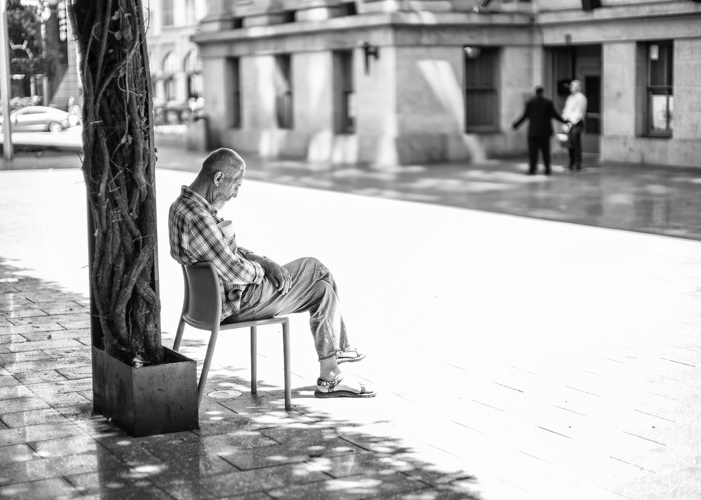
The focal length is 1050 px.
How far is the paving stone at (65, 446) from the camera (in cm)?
491.6
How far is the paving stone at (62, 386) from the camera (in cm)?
596.1
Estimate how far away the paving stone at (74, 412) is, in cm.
548.0
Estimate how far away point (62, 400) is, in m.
5.715
